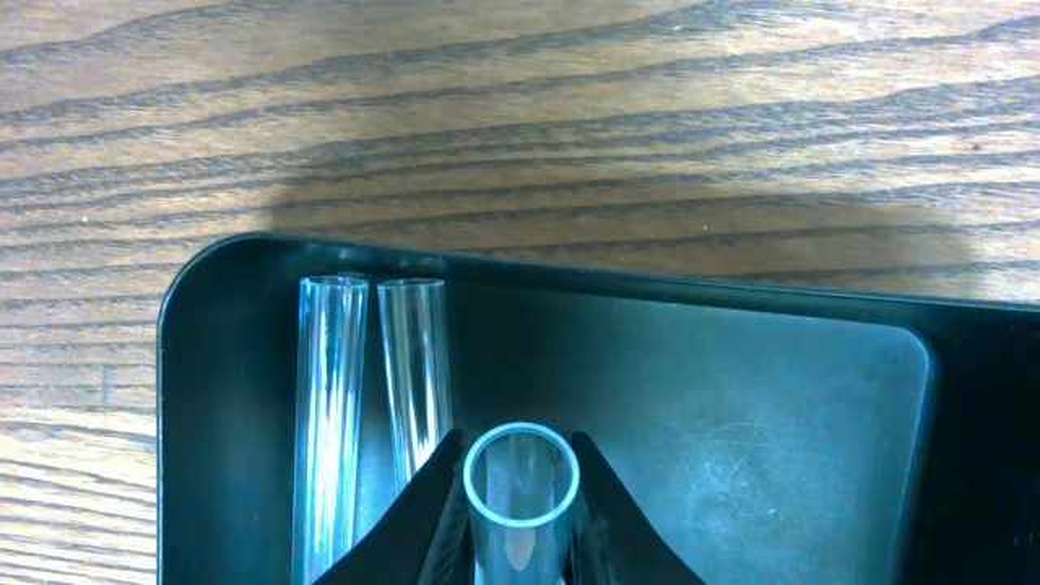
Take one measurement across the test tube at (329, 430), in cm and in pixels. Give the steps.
Actual size ≈ 1.5 cm
Edges: (297, 429), (358, 431)
Size in pixels = √((358 − 297)² + (431 − 429)²) = 61 px
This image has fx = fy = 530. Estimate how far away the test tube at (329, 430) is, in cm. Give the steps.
Depth = focal length × actual size ÷ size in pixels = 530 × 1.5 ÷ 61 = 13.0 cm
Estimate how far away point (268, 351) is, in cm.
13.0
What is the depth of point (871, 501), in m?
0.138
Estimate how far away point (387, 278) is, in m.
0.133
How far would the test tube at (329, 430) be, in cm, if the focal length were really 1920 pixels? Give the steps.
Depth = focal length × actual size ÷ size in pixels = 1920 × 1.5 ÷ 61 = 47.2 cm
